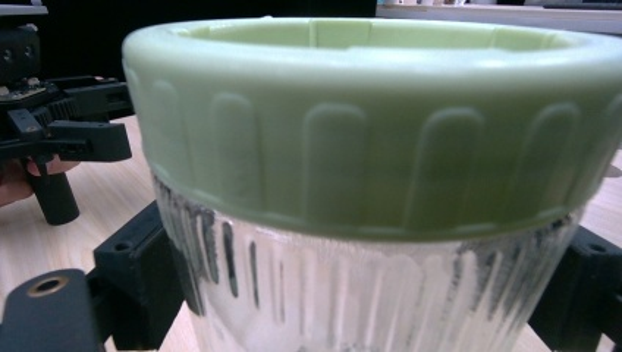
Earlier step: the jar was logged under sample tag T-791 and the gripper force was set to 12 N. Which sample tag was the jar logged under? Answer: T-791
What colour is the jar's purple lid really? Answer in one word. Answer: Green
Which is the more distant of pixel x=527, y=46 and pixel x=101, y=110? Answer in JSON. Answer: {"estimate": "pixel x=101, y=110"}
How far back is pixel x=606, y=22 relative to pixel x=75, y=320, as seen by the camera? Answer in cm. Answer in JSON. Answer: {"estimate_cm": 110.6}
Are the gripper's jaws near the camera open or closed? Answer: Open, around the jar
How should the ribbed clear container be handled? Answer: Grip it gently but firmly and keep it upright, in case it is breakable or holds something.
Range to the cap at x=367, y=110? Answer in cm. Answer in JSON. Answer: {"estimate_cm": 3.8}
